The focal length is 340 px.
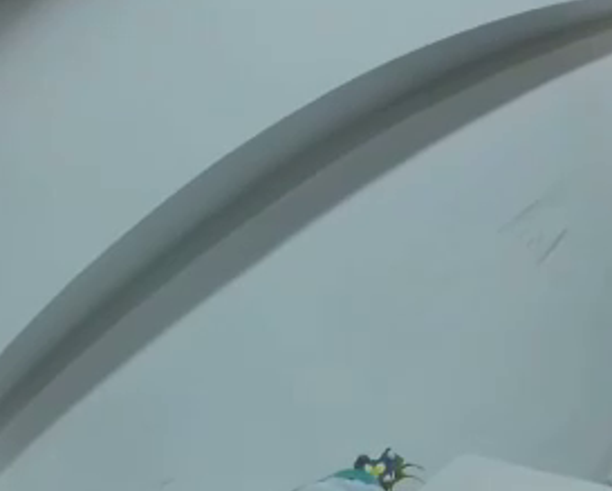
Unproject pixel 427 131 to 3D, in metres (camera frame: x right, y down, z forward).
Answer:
(0.303, -0.298, 0.898)

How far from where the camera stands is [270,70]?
76.7cm

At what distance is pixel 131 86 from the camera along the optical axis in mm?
780

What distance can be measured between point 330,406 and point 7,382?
2.639ft

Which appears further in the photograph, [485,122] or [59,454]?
[485,122]

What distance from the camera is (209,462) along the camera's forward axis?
1.927 ft

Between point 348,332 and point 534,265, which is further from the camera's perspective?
point 534,265

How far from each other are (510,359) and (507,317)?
0.09 metres

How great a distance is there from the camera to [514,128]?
914mm

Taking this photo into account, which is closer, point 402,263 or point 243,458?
point 243,458

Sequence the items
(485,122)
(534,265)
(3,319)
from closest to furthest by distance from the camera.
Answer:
(3,319), (534,265), (485,122)

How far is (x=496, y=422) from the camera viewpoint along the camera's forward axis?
0.63m

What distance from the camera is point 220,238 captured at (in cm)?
78.5

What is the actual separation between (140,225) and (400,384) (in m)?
0.62

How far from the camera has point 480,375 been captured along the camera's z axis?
2.182ft

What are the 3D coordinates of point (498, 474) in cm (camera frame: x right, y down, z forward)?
(31.1, 31.4, 40.8)

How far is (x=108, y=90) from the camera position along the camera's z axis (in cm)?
78.3

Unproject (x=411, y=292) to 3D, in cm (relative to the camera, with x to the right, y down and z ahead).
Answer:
(22.8, 9.3, 73.3)

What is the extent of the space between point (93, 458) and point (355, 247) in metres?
0.79

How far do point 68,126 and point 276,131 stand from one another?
1.676ft

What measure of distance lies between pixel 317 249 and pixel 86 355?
0.60 m

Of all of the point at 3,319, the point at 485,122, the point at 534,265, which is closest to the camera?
the point at 3,319

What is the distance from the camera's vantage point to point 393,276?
746 mm
